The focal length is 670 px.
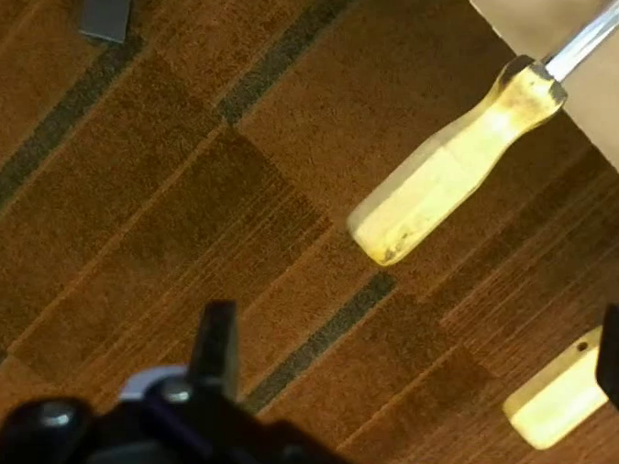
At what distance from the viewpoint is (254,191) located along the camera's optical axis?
1123mm

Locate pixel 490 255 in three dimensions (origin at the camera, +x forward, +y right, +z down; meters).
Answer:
(1.152, 0.306, 0.040)

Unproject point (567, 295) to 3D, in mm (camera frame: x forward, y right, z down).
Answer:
(1179, 446, 111)

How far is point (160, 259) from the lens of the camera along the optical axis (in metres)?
1.140

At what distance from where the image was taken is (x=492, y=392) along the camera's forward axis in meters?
1.216

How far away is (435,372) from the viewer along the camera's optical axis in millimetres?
1202

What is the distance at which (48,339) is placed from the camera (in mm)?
1171

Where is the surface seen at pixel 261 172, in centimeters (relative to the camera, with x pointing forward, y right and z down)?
(111.7, -8.0, -9.8)

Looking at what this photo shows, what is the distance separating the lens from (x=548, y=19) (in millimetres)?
435

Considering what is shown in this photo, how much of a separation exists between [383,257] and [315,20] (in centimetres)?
80.7

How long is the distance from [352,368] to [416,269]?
0.211 m

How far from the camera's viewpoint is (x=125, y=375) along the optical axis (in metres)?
1.190

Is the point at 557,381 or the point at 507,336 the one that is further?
the point at 507,336

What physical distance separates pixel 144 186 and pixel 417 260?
0.477 m

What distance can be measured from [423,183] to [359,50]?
31.09 inches

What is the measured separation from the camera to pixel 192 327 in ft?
3.825

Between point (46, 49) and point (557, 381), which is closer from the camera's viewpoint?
point (557, 381)

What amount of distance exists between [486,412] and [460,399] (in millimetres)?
55

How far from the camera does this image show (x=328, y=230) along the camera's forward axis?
1141mm

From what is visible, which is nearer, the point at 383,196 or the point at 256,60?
the point at 383,196

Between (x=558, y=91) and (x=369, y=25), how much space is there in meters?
0.788
